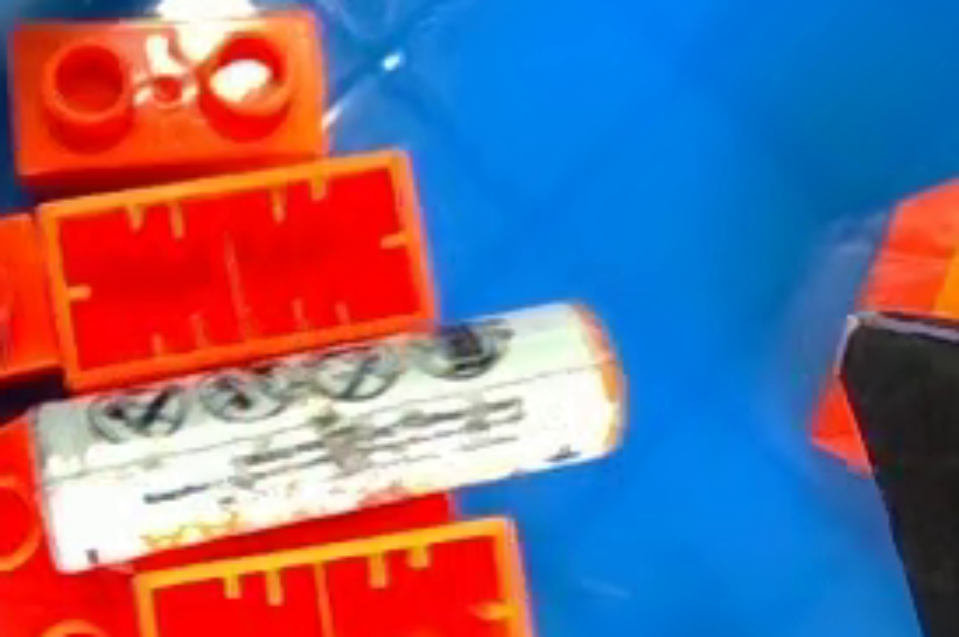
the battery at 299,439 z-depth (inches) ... 5
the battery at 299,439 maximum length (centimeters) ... 5
